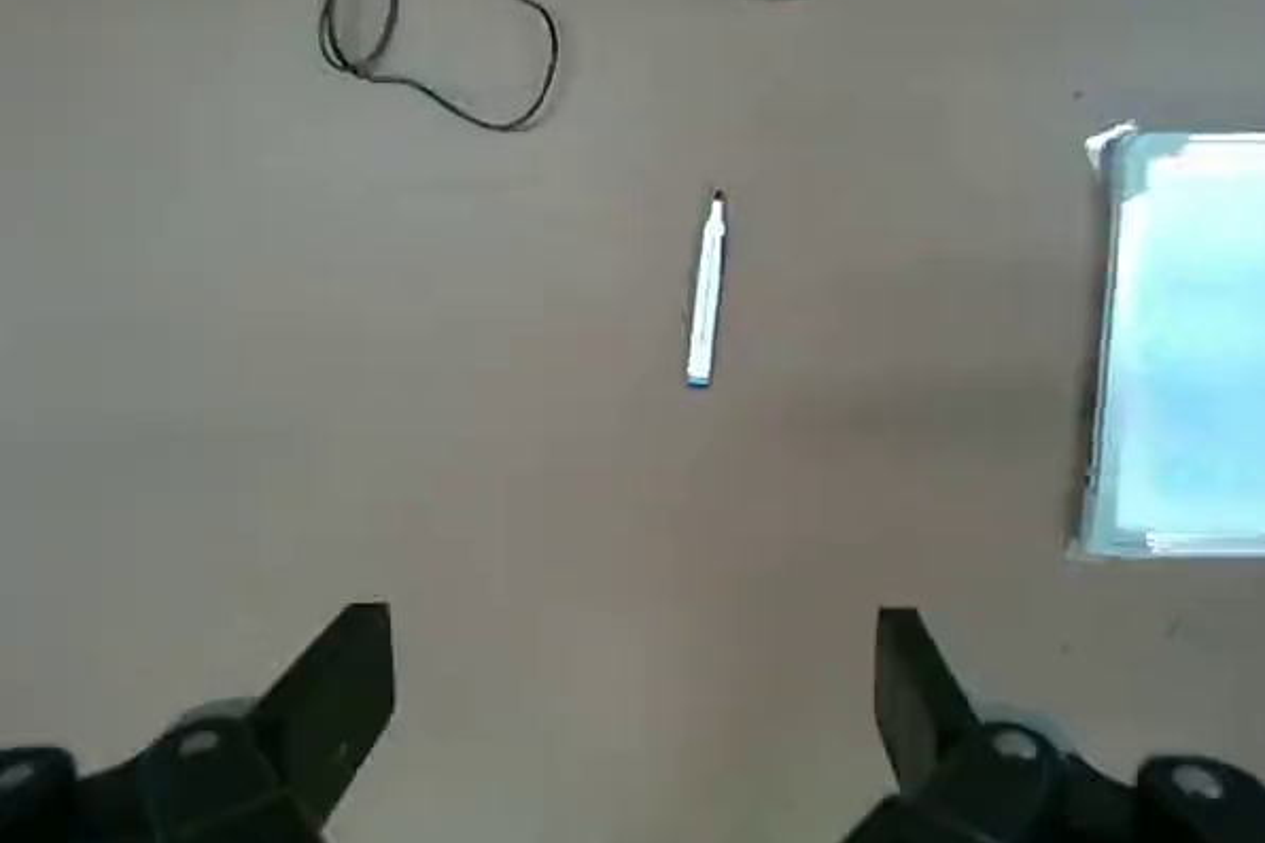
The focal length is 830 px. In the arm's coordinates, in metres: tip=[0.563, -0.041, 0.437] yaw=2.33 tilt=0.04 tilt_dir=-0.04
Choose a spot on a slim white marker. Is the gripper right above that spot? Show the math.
Slim white marker: pixel (714, 232)
Going straight down, the gripper lands at: (697, 330)
Offset right in the image: about 0.012 m
Offset up in the image: about 0.068 m
Image right, in the arm's axes = (cos(yaw), sin(yaw)) = (cos(2.33), sin(2.33)) = (-0.688, 0.725)
Image up, in the arm's axes = (-sin(yaw), cos(yaw)) = (-0.725, -0.688)
Move = offset right * image right + offset up * image up = 0.012 * (-0.688, 0.725) + 0.068 * (-0.725, -0.688) = (-0.058, -0.038) m
New position = tip + move = (0.563, -0.041) + (-0.058, -0.038) = (0.505, -0.079) m
Distance to move = sqrt((-0.058)^2 + (-0.038)^2) = 0.069 m
Lined up (within 0.02 m)? 0.069 >= 0.02, so no
